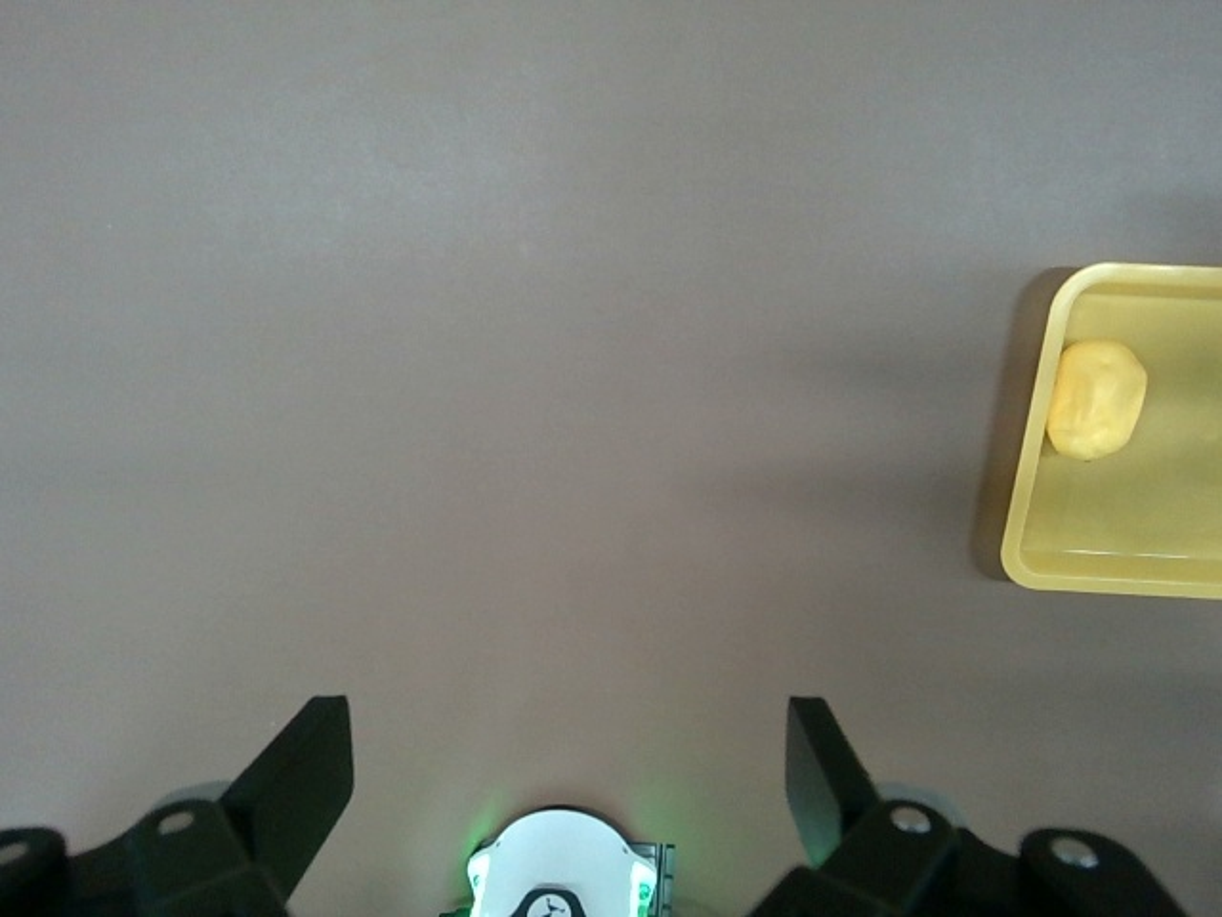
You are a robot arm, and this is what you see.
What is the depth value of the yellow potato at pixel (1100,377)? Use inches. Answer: ~21.1in
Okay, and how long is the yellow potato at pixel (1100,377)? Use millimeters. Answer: ~89mm
